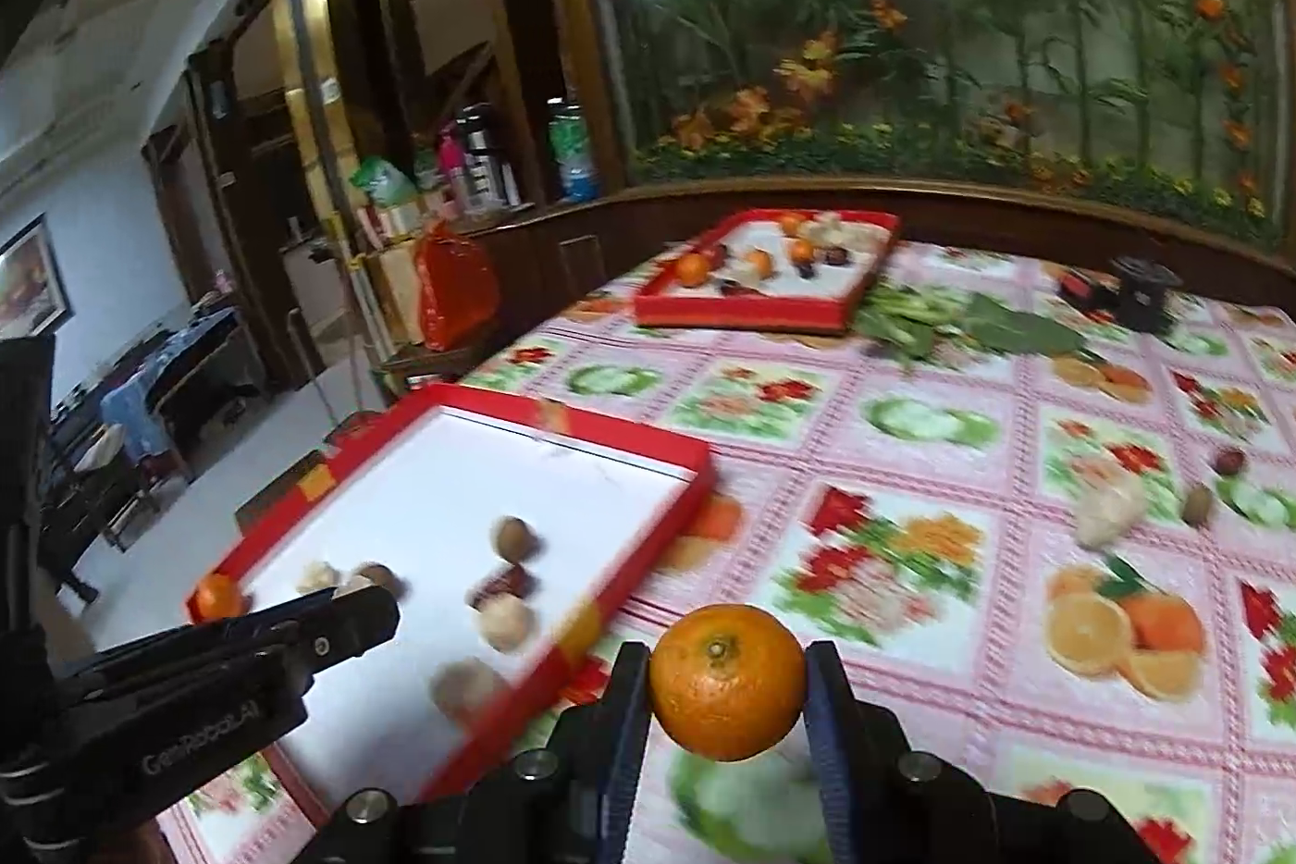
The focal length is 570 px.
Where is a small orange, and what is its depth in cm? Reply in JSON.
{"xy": [727, 672], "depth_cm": 10.2}
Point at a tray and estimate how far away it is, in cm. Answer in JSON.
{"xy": [788, 305], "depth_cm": 43.6}
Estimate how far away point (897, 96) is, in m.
1.001
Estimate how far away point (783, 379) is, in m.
0.400
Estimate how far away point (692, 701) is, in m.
0.102
